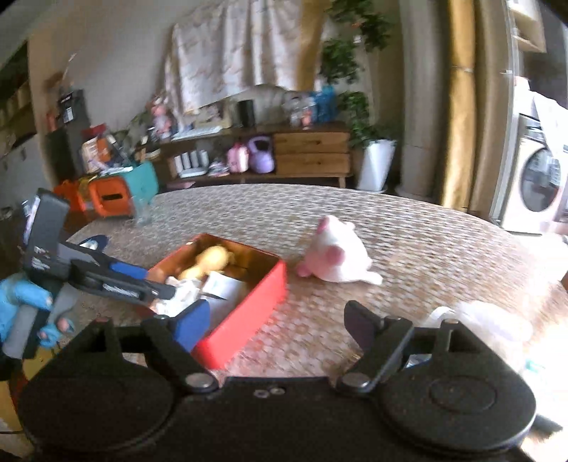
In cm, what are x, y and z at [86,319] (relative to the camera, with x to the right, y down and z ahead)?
(-35.9, 14.4, 38.1)

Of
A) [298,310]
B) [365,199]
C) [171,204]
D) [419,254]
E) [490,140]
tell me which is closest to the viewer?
[298,310]

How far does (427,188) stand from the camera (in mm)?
1583

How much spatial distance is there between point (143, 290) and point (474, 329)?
15.63 inches

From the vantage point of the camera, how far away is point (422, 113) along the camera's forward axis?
4.403 feet

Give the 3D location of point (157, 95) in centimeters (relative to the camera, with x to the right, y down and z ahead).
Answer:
(-102.4, -124.0, 180.8)

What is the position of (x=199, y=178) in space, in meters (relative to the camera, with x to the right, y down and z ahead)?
(-0.611, -0.487, 1.928)

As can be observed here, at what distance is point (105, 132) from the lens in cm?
204.5

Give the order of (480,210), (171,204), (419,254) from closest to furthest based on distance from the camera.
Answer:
(419,254) → (171,204) → (480,210)

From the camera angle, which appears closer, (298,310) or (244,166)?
(298,310)

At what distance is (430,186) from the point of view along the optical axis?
5.126 ft

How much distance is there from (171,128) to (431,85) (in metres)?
1.986

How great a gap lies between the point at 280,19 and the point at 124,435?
6.849 feet

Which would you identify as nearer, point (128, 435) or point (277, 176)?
point (128, 435)

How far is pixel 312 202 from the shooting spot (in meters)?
0.692

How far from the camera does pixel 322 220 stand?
1.369ft

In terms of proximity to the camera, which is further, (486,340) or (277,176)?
(277,176)

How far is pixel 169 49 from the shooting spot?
1597 mm

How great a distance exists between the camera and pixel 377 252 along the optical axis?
19.29 inches

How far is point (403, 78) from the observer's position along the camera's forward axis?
1406mm

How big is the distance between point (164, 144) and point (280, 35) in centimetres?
121.9

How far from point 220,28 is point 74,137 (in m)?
1.785

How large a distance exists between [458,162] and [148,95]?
95.22 inches
